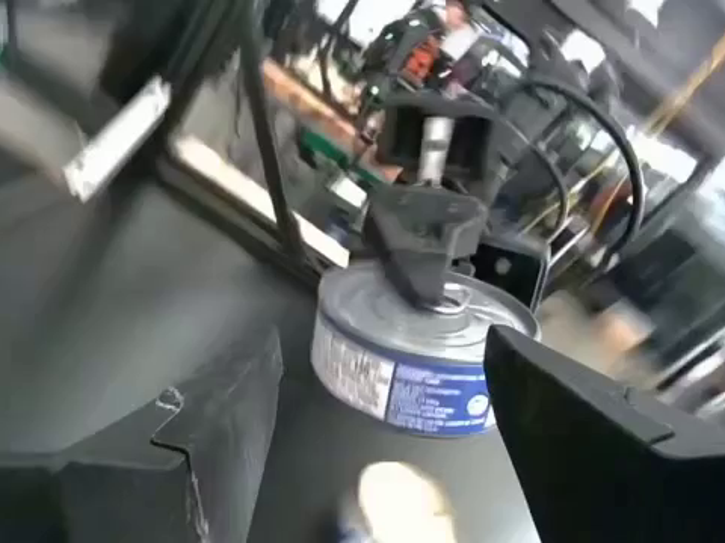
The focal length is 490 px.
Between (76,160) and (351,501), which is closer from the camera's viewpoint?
(351,501)

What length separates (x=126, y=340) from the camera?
38.8 cm

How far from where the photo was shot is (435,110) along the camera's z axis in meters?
0.247

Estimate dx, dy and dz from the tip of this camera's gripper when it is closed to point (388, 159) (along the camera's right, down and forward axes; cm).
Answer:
(0.7, -7.8, 15.4)

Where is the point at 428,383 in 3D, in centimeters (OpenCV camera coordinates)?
(2.1, 3.7, 16.3)

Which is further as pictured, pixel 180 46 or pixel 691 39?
pixel 691 39

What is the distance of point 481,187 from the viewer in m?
0.265

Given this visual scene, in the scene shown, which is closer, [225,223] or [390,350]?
[390,350]

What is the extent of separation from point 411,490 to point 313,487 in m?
0.078

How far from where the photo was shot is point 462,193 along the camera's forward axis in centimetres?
26.5

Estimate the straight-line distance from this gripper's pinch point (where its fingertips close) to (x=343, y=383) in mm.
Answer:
73

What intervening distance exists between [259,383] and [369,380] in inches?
3.57

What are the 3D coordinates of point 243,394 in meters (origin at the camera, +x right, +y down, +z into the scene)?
(-0.019, 0.019, 0.076)

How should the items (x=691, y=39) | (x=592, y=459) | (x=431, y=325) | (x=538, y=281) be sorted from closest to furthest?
(x=592, y=459) < (x=431, y=325) < (x=538, y=281) < (x=691, y=39)

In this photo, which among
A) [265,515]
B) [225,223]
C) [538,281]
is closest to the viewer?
[538,281]

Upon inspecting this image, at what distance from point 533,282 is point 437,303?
0.121m

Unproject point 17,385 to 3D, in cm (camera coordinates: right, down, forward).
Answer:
(-22.1, 7.3, 30.5)

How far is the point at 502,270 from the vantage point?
0.970 feet

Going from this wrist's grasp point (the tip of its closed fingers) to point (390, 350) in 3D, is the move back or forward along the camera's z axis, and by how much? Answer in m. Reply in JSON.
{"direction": "forward", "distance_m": 0.057}

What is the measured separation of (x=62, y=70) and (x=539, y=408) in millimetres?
741

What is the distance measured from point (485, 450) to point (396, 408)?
0.479 m

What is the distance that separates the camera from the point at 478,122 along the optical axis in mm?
256

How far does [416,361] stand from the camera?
0.163 m

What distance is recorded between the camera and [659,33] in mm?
1648

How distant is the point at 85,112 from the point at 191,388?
0.634 meters

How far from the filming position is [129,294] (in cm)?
42.6

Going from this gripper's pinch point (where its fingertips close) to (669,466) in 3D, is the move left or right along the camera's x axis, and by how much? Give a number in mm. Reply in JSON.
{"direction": "right", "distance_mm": 27}
